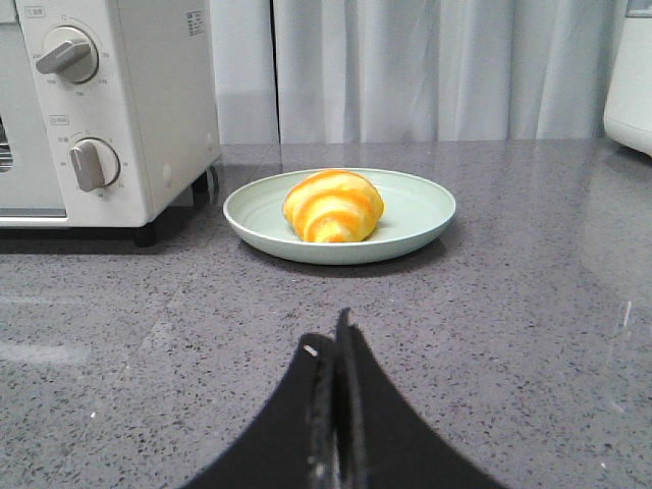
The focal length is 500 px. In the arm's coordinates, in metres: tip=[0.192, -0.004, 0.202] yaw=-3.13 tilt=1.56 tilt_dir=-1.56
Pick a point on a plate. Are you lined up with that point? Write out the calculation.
Plate: at (418, 214)
Going straight down, the gripper lands: below the picture
Gap right in the picture ≈ 0.076 m
Gap up in the picture ≈ 0.331 m
Picture right, in the arm's axes = (cos(yaw), sin(yaw)) = (cos(-3.13), sin(-3.13)) = (-1.000, -0.012)
Picture up, in the arm's axes = (-sin(yaw), cos(yaw)) = (0.012, -1.000)
Move = gap right × picture right + gap up × picture up = 0.076 × (-1.000, -0.012) + 0.331 × (0.012, -1.000) = (-0.072, -0.332) m
Goal = tip + move = (0.192, -0.004) + (-0.072, -0.332) = (0.120, -0.336) m
Distance to move = √((-0.072)² + (-0.332)²) = 0.340 m
Lined up (within 0.02 m)? 0.340 ≥ 0.02, so no
